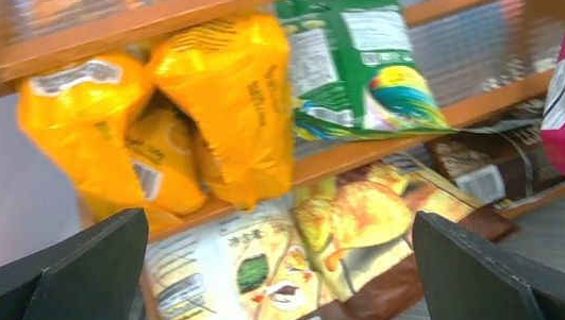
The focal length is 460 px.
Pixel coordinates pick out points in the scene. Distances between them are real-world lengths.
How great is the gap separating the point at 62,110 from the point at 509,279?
217 millimetres

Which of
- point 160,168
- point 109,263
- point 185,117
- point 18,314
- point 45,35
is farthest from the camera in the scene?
point 185,117

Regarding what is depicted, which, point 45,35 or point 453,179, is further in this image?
point 453,179

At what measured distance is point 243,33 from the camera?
0.860ft

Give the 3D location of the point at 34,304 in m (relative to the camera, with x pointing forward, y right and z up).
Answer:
(0.084, -0.046, -0.027)

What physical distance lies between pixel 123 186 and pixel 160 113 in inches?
2.71

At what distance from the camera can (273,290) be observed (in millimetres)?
369

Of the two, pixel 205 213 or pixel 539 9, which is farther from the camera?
pixel 539 9

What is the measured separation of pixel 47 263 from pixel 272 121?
18.8 centimetres

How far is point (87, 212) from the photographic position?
31.1 centimetres

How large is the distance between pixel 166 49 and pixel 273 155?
3.58 inches

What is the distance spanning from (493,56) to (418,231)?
333 millimetres

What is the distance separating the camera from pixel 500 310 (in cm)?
9.0

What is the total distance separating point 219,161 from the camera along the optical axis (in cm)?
27.2

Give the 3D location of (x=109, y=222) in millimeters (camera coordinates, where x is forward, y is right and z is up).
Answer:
(130, -49, -18)

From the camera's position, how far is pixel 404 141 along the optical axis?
0.352m

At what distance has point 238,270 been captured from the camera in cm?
36.3

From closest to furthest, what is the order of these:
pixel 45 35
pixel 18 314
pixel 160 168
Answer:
pixel 18 314 < pixel 45 35 < pixel 160 168

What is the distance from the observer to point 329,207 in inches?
16.13

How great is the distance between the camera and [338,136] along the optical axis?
34.7 centimetres

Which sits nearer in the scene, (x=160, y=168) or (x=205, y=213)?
(x=160, y=168)

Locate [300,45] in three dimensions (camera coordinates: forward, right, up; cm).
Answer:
(38.4, 1.5, 9.6)

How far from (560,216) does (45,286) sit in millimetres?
517
